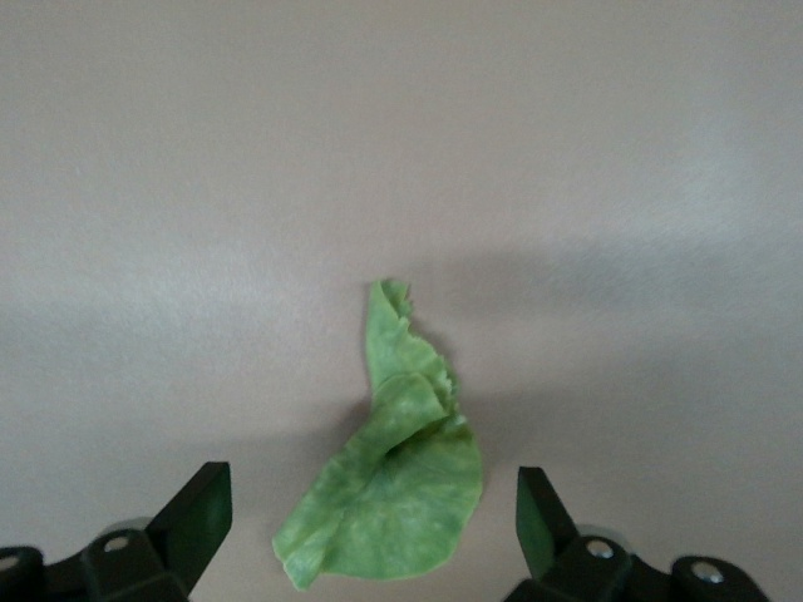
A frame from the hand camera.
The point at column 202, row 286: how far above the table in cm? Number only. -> 0.0
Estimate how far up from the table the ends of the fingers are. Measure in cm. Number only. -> 7.4
